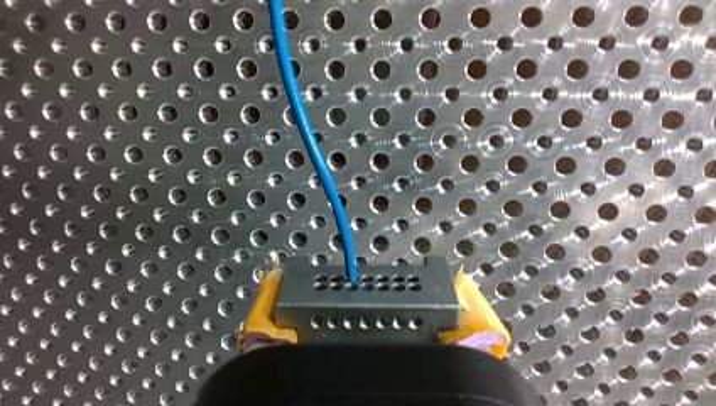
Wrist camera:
distance from the grey connector located at [363, 293] to the perforated table located at [549, 170] (cm):
14
point [406, 144] depth (from camera) (cm):
23
estimated depth of point [423, 334] (cm):
11
the perforated table located at [549, 170] or point [340, 335] farther away:
perforated table located at [549, 170]
camera range to point [455, 134] (cm):
22
distance from camera to the grey connector located at [363, 293] (cm):
11
dist point [134, 200] to point [340, 335] (cm):
19
measured depth of point [367, 285] (cm):
11
